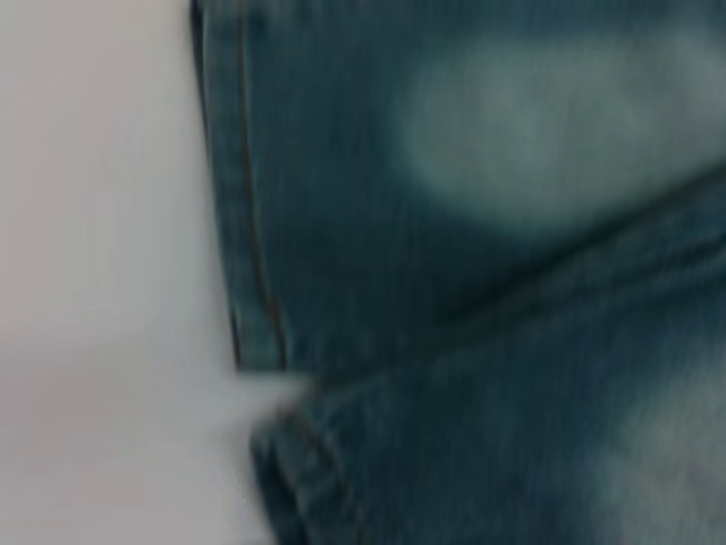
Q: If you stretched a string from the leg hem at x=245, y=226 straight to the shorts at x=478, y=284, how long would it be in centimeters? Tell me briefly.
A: 9.4 cm
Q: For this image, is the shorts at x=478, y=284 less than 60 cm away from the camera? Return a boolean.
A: true
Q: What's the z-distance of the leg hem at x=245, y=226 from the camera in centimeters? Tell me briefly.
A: I'd say 27.4 cm.
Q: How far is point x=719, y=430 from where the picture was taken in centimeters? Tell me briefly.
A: It's roughly 24.9 cm from the lens.
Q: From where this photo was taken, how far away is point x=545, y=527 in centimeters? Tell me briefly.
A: Looks like 23.5 cm.
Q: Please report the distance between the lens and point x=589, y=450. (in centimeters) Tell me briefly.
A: I'd estimate 24.5 cm.
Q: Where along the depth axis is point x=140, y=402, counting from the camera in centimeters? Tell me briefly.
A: That's 24.8 cm.
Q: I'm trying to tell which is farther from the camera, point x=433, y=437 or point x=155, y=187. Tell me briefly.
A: Point x=155, y=187 is the farther one.
